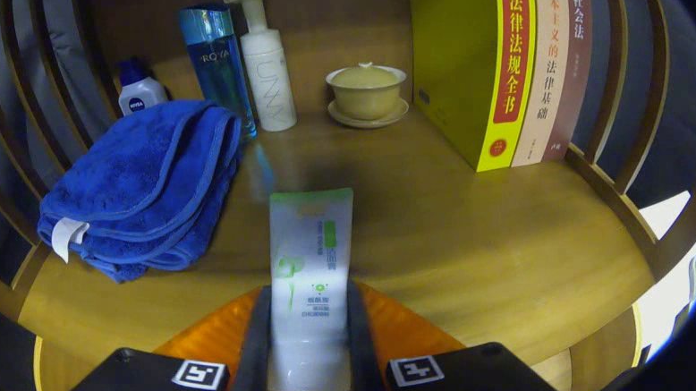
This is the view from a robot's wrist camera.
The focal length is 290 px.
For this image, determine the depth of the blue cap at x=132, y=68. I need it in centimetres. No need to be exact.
approx. 24cm
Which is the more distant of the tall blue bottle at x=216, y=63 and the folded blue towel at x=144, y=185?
the tall blue bottle
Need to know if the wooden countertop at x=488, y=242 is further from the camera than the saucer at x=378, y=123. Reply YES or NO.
NO
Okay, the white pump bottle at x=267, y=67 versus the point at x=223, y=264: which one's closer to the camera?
the point at x=223, y=264
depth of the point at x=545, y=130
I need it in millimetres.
approx. 213mm
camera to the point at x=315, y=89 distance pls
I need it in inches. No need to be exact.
approx. 13in
